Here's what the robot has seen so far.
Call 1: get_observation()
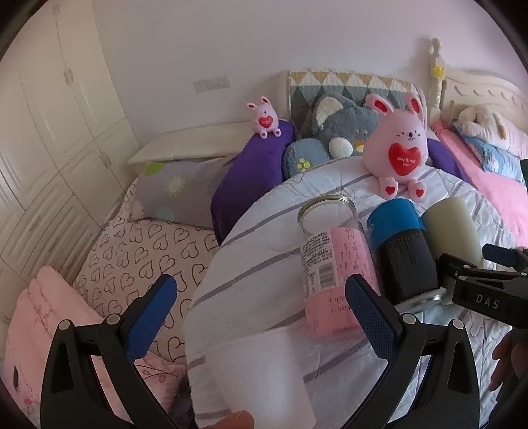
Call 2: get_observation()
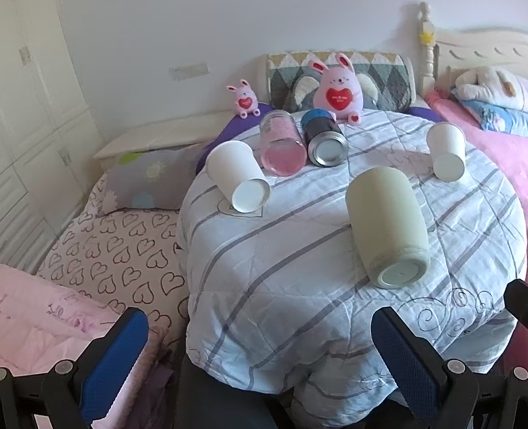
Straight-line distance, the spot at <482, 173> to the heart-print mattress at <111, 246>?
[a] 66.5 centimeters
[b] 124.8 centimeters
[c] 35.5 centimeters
[b]
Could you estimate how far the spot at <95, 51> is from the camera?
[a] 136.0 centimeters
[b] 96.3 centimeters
[a]
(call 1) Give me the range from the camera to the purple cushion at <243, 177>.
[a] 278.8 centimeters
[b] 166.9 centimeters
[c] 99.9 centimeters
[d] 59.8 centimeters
[d]
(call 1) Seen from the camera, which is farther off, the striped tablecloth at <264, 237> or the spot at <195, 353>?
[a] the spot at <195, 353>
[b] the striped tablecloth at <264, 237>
[b]
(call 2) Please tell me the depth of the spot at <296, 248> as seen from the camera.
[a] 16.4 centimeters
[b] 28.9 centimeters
[b]
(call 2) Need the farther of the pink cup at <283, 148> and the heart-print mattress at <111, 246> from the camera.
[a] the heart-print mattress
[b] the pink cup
[a]
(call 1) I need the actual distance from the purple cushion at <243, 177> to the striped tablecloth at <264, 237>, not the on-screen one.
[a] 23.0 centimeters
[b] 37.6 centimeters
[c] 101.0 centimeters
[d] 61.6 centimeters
[b]
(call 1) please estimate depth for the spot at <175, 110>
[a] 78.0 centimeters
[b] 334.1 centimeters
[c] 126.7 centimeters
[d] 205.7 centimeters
[c]
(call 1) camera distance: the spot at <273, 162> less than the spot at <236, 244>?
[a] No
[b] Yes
[a]
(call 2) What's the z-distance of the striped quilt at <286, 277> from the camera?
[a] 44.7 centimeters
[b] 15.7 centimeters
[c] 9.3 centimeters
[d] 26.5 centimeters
[d]
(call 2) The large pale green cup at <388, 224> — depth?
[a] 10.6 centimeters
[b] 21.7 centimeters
[b]
